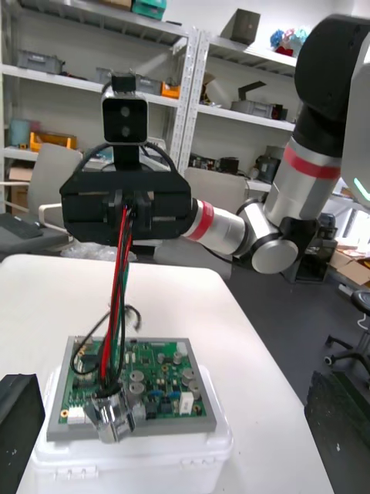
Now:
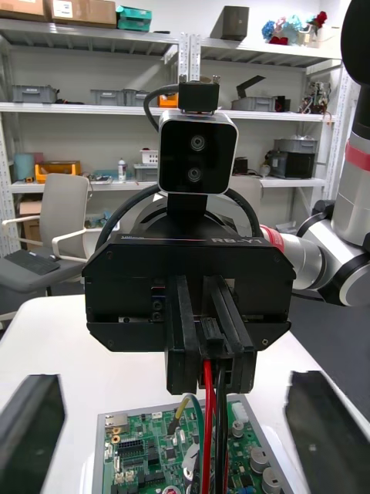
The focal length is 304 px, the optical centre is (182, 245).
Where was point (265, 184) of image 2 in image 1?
[251, 187]
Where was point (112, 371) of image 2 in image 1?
[83, 322]
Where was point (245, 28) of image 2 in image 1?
[254, 34]
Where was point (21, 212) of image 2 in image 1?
[11, 177]
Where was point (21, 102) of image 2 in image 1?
[26, 68]
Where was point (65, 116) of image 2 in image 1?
[67, 89]
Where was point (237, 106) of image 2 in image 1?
[236, 107]
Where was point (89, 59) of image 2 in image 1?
[98, 36]
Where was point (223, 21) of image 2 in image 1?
[234, 22]
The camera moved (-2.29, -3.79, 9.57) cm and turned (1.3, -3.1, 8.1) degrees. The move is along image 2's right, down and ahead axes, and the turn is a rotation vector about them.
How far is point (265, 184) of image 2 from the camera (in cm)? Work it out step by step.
In image 1: (251, 187)
Lens distortion: small
With the camera's turn undone = (251, 187) rotated by (-1.3, 3.1, -8.1) degrees = (260, 183)
Parallax in x = 260 - 265 = -5 px, too small to triangulate
Estimated depth: about 286.4 cm
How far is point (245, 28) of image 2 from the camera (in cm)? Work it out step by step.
In image 1: (254, 34)
Lens distortion: too large to triangulate
Estimated depth: about 216.3 cm
